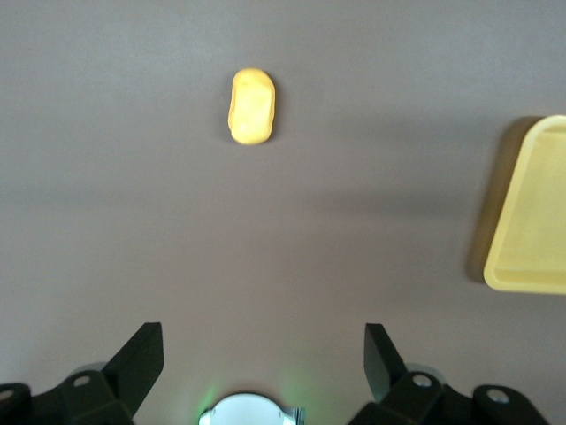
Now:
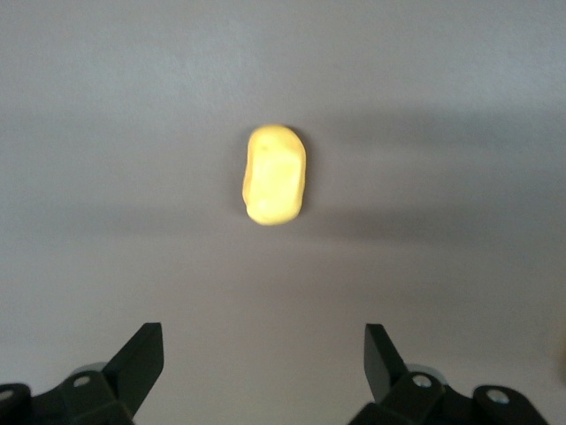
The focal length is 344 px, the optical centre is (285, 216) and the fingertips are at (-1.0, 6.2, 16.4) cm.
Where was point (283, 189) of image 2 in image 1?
[258, 114]
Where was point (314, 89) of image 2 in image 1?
[282, 43]
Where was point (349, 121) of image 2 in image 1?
[308, 68]
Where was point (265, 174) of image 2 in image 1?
[245, 104]
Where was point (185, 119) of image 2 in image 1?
[184, 64]
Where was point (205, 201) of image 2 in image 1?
[199, 130]
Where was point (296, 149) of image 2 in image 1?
[268, 85]
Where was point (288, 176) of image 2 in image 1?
[262, 105]
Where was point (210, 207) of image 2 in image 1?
[202, 135]
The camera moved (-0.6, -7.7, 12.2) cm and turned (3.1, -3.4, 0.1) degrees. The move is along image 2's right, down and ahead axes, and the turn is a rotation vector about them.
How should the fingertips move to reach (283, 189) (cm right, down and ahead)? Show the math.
Same point in image 1: (258, 114)
Lens distortion: small
With the camera's turn undone = (258, 114) rotated by (-3.1, 3.4, -0.1) degrees = (279, 134)
Disparity in y = 134 - 189 = -55 px
Pixels from centre = 134 - 216 = -82 px
Depth = (focal length * move down - pixels from centre * move ahead) / disparity = (344 * (-7.7) - (-82) * 12.2) / (-55) = (-2648.8 - (-1000.4)) / (-55) = -1648.4 / (-55) = 30.0 cm
Right of the camera = (x - centre x) * depth / focal length = (283 - 285) * 30.0 / 344 = -0.2 cm
Down from the camera = (y - centre y) * depth / focal length = (189 - 216) * 30.0 / 344 = -2.4 cm
From the fingertips = (right, down, depth) - fingertips = (-0.2, -2.4, 30.0) - (-1.0, 6.2, 16.4) = (0.8, -8.6, 13.6) cm
Would closing now pinch that exact spot? no
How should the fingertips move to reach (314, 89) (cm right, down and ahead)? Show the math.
Same point in image 1: (282, 43)
Lens distortion: small, but the parallax is too slight for a reliable depth
Estimated depth ≈ 31.9 cm
Right of the camera = (x - centre x) * depth / focal length = (314 - 285) * 31.9 / 344 = 2.7 cm
Down from the camera = (y - centre y) * depth / focal length = (89 - 216) * 31.9 / 344 = -11.8 cm
From the fingertips = (right, down, depth) - fingertips = (2.7, -11.8, 31.9) - (-1.0, 6.2, 16.4) = (3.7, -18.0, 15.5) cm
Would closing now pinch that exact spot? no
